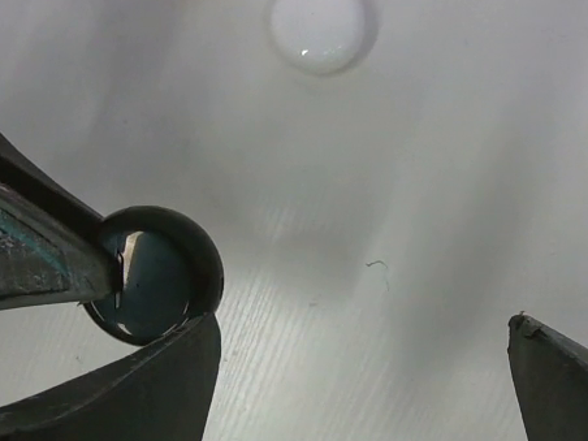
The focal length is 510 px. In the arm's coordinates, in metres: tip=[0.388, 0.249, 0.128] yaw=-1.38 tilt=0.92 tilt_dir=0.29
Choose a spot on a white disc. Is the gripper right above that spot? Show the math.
White disc: pixel (319, 18)
Spot straight below the gripper: (390, 306)
Gap right in the image: about -0.033 m
Gap up in the image: about 0.141 m
Image right, in the arm's axes = (cos(yaw), sin(yaw)) = (cos(-1.38), sin(-1.38)) = (0.190, -0.982)
Image up, in the arm's axes = (-sin(yaw), cos(yaw)) = (0.982, 0.190)
Move = gap right * image right + gap up * image up = -0.033 * (0.190, -0.982) + 0.141 * (0.982, 0.190) = (0.132, 0.059) m
New position = tip + move = (0.388, 0.249) + (0.132, 0.059) = (0.520, 0.308) m
Length of the move = sqrt(0.132^2 + 0.059^2) = 0.145 m
Lined up (within 0.02 m)? 0.145 >= 0.02, so no
